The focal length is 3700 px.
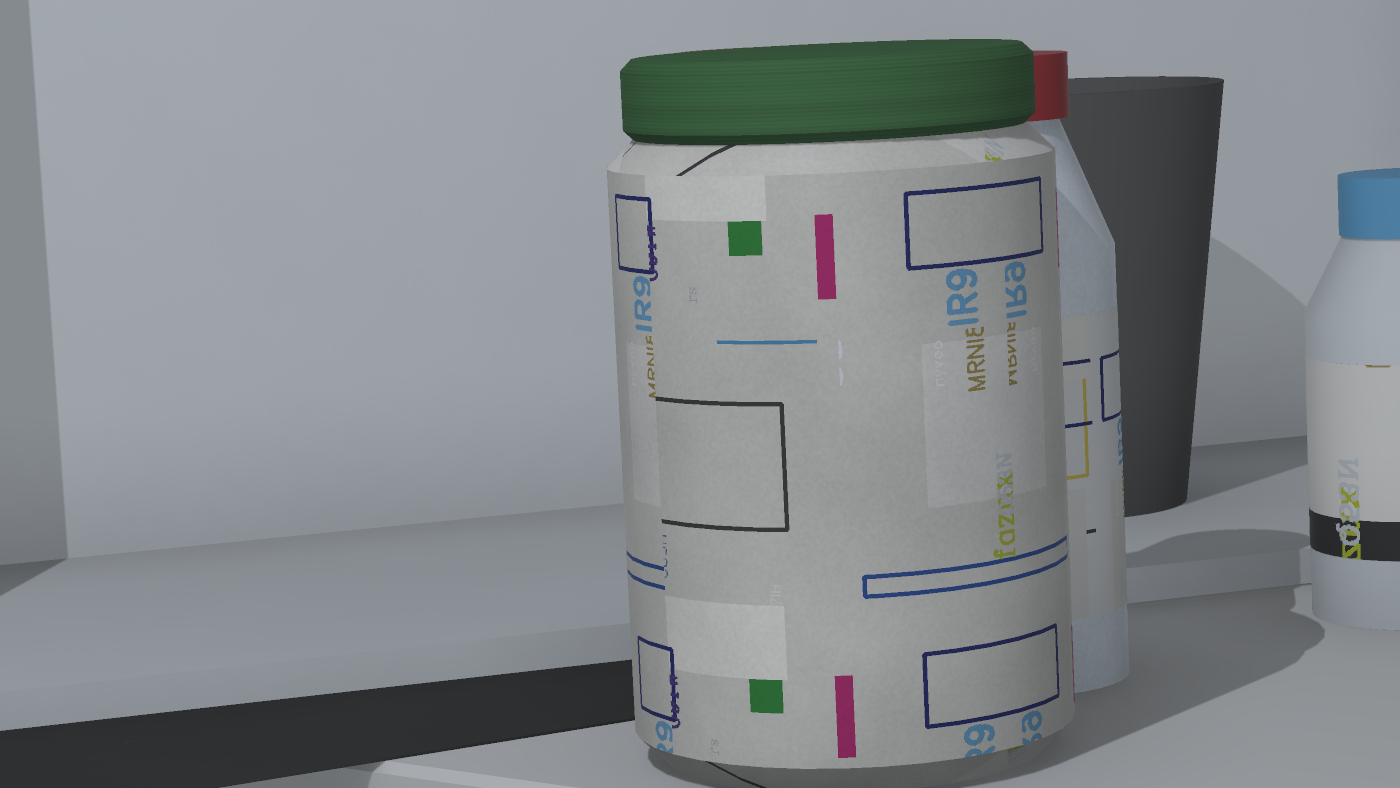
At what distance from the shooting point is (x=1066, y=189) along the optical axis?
73.9 cm

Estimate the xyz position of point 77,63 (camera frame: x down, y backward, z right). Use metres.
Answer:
(-0.081, -0.906, -0.153)

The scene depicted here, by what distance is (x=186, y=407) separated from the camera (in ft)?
3.031

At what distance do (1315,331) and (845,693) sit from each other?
18.7 cm

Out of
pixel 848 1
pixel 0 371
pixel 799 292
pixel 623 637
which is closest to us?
pixel 799 292

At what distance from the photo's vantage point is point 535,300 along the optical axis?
95.0cm

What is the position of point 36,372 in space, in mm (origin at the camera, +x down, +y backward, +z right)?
(-5, -911, -163)

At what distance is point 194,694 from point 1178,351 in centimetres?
26.9

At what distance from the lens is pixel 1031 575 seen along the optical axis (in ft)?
2.217

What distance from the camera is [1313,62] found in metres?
1.013

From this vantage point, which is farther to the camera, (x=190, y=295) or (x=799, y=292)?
(x=190, y=295)

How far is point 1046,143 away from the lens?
0.684 meters

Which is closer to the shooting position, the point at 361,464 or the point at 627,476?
the point at 627,476

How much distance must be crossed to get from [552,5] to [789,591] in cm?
31.6

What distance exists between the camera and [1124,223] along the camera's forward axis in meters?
0.886

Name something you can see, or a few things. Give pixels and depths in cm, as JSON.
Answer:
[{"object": "jar", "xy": [842, 413], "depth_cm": 65.6}]

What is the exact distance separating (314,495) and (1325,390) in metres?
0.272

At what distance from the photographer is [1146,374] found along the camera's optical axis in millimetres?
897
